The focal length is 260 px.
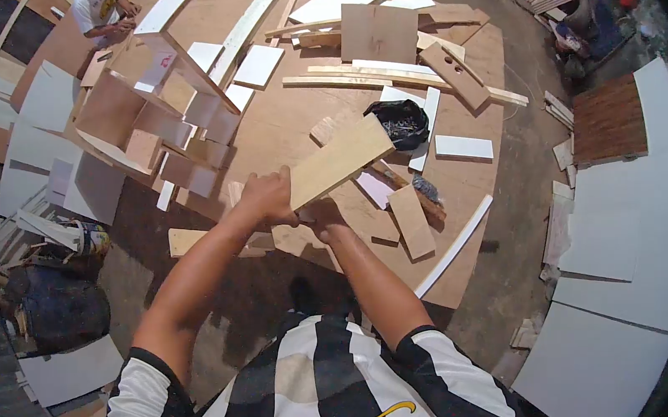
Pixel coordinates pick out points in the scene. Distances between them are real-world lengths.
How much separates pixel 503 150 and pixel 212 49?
1.58m

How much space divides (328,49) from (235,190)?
654 millimetres

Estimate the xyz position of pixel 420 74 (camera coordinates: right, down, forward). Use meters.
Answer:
(0.309, -0.460, 0.767)

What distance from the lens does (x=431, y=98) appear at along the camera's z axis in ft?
2.49

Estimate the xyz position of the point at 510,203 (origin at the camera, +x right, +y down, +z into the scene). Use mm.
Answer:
(1097, -17, 1309)

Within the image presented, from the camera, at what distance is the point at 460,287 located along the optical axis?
750 millimetres

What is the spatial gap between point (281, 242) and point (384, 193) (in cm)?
33.8

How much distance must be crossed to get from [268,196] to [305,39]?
0.66 metres

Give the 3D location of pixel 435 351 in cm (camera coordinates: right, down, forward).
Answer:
(14.3, 19.9, 29.5)

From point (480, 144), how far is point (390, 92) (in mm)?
350

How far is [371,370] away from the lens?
1.091 ft

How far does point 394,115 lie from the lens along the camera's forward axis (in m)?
0.75

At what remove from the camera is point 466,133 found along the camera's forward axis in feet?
2.43

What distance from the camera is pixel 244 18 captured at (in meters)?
0.83

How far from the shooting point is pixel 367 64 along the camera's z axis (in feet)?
2.59

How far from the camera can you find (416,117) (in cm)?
73.4

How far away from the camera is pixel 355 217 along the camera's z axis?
0.77 meters
